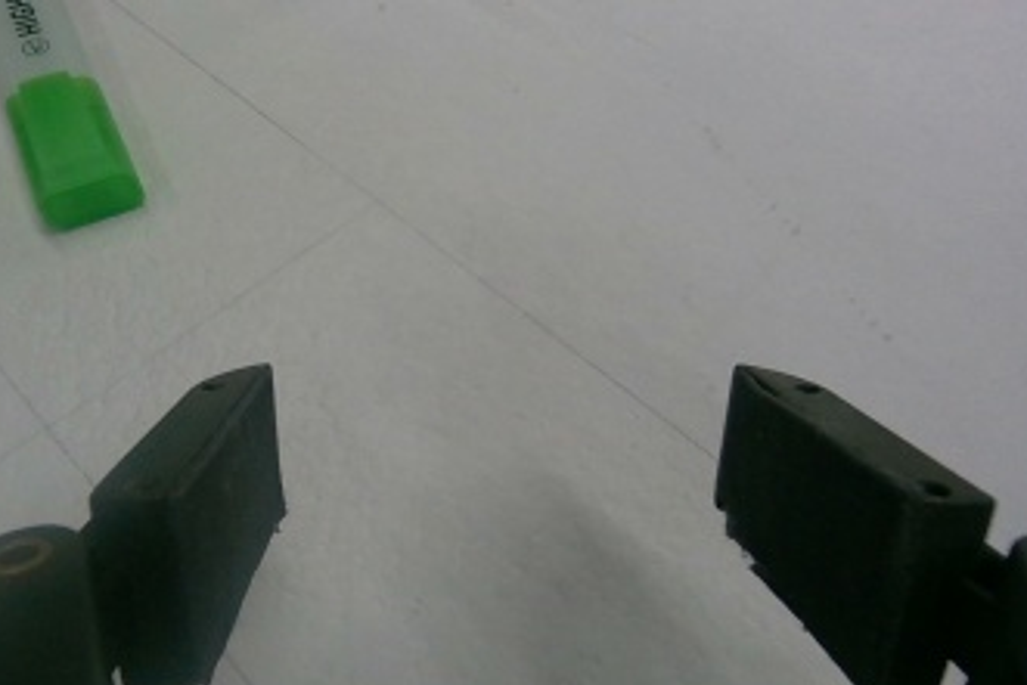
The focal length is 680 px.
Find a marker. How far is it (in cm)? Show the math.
Position in the image: (85, 187)
Endpoints: (10, 119), (97, 88)
Apparent size = sqrt((97 - 10)^2 + (119 - 88)^2) = 92 px
True size ≈ 2.2 cm
Distance from the camera = focal length * true size / apparent size = 680 * 2.2 / 92 = 16.3 cm
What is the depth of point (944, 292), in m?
0.167
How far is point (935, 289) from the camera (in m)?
0.168
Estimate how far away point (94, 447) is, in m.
0.135
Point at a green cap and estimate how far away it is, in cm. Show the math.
Position in the image: (72, 147)
Endpoints: (26, 162), (117, 132)
Apparent size = sqrt((117 - 26)^2 + (162 - 132)^2) = 96 px
True size ≈ 2.2 cm
Distance from the camera = focal length * true size / apparent size = 680 * 2.2 / 96 = 15.6 cm
